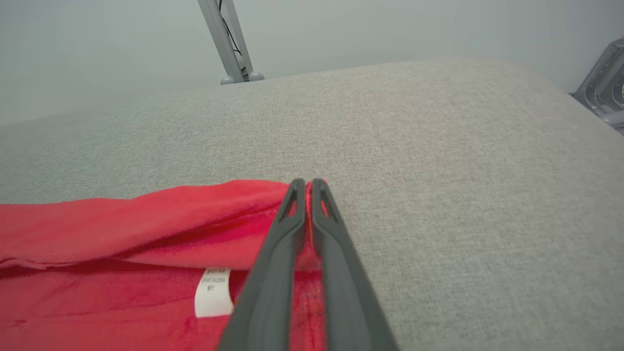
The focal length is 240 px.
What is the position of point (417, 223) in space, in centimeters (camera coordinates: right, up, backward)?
(7.2, -3.5, -16.3)

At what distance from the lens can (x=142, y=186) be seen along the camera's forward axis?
216 mm

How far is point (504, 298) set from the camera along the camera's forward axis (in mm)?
129

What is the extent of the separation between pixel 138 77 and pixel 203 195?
63.8cm

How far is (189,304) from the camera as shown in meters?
0.134

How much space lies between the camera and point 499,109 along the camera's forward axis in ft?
0.771

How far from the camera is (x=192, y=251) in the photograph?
142 millimetres

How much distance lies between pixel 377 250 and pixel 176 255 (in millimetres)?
124

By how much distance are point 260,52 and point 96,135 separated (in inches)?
16.54

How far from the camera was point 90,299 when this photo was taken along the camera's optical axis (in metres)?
0.143

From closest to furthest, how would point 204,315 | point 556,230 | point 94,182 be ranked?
point 204,315, point 556,230, point 94,182

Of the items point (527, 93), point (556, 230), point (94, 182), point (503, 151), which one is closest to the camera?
point (556, 230)

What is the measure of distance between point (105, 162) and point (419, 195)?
31.1 centimetres

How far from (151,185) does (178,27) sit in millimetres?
497

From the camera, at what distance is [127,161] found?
244mm

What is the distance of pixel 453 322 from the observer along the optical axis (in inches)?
4.93

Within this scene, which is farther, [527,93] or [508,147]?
[527,93]

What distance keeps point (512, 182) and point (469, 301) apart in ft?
0.335

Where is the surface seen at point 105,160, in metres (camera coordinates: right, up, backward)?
(-0.221, 0.013, -0.251)

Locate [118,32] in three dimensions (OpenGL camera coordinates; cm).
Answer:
(-44.9, 32.4, -53.5)

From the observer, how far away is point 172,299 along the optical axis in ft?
0.454

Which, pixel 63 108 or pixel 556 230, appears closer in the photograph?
pixel 556 230

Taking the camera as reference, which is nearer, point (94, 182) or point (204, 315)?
point (204, 315)
